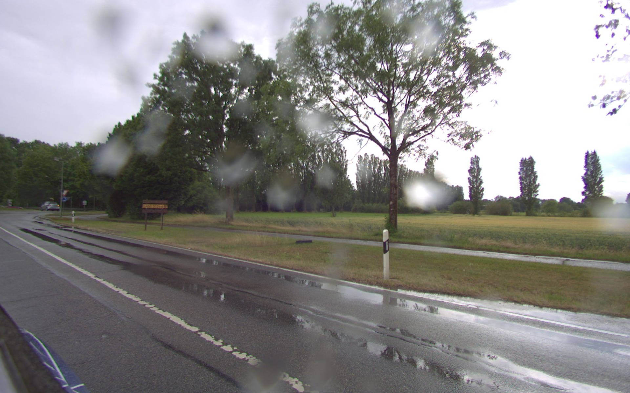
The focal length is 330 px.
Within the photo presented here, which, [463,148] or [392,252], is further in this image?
[463,148]

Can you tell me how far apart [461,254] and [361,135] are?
7.60m

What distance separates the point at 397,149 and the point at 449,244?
5776mm

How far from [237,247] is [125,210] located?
2609 centimetres

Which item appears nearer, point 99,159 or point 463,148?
point 463,148

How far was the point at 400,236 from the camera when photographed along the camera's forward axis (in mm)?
16422

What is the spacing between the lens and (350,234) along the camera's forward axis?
18.2 m

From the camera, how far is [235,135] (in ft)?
77.2

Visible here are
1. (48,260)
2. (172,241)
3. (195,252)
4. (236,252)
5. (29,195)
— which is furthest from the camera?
(29,195)

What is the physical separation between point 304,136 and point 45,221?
30.4 metres

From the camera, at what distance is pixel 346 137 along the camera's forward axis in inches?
769

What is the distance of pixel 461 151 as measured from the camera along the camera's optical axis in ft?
63.2

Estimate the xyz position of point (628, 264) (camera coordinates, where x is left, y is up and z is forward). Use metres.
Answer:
(-10.07, -2.11, 10.37)

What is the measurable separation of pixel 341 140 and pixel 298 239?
704cm

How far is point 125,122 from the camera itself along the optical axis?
34021 millimetres

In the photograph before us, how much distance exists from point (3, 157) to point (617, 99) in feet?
207

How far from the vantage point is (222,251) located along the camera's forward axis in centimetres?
1174

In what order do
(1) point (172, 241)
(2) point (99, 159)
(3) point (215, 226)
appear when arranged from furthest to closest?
1. (2) point (99, 159)
2. (3) point (215, 226)
3. (1) point (172, 241)

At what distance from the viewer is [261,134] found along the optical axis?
79.1 feet

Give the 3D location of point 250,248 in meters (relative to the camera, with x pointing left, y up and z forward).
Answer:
(2.30, -2.01, 12.65)

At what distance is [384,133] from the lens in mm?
23168

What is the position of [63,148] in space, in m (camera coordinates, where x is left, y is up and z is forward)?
(53.95, 9.91, 71.70)

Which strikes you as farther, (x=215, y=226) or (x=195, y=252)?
(x=215, y=226)
